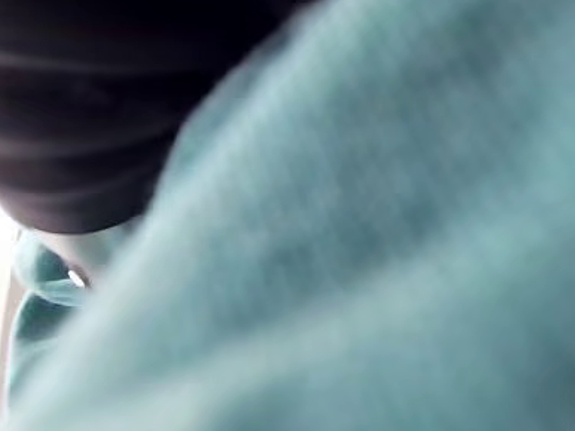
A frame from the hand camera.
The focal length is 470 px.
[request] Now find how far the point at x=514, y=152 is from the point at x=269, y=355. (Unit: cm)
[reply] Around 4.9cm, point to point.
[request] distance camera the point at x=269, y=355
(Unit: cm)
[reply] 7.4cm.
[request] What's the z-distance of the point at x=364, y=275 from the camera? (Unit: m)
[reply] Depth: 0.074m.
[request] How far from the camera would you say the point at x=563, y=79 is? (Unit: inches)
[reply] The camera is 2.7in from the point at x=563, y=79.
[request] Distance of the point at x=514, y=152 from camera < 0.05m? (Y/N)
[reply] N
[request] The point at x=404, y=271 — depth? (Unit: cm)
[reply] Roughly 7.1cm.
